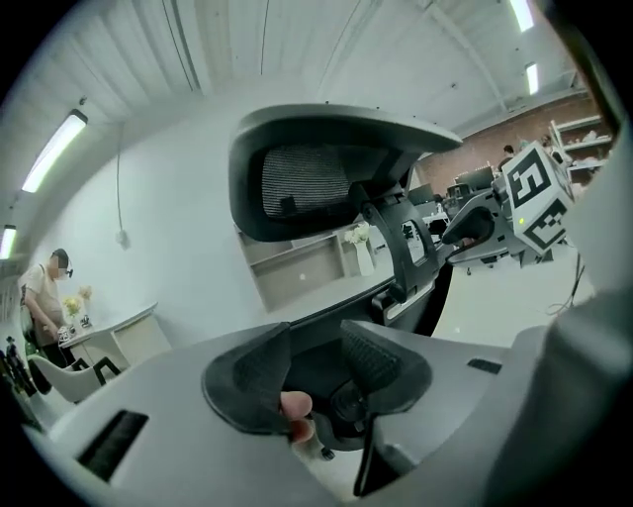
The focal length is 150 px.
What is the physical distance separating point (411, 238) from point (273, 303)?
3885mm

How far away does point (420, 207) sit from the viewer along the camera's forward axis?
244.3 cm

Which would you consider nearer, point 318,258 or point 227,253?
point 227,253

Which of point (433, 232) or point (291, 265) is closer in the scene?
point (291, 265)

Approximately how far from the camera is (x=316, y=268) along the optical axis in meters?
1.099

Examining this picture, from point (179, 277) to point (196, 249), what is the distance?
24.3cm

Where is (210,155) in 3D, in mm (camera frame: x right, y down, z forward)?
(-792, -717, 868)

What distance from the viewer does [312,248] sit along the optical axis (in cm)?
107.1

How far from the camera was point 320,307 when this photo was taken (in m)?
0.795

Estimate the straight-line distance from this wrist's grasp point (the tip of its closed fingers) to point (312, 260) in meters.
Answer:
0.975

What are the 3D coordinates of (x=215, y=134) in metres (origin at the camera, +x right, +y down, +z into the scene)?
(-0.795, -0.928, 0.863)

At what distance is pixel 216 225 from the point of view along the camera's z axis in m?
0.904

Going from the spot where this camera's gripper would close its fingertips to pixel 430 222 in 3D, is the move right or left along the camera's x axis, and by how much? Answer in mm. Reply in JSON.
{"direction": "right", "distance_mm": 2156}

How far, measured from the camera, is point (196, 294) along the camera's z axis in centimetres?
83.6

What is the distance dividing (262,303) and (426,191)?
3097 millimetres

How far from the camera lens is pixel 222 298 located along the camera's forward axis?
0.887 metres

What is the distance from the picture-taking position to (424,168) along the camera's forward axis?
4.201m

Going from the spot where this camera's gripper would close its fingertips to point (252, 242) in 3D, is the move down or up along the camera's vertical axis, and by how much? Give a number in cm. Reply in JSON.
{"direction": "up", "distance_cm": 11.4}

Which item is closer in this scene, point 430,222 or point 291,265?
point 291,265

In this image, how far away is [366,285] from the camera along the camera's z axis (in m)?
0.872

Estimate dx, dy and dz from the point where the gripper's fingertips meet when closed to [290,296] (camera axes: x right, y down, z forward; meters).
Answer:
(-0.193, 0.273, 0.934)

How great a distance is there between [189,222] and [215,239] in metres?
0.237

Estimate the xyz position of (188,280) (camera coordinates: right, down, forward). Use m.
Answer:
(-0.871, 0.200, 0.830)

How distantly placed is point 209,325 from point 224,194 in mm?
930

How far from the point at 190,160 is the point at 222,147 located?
0.265 meters
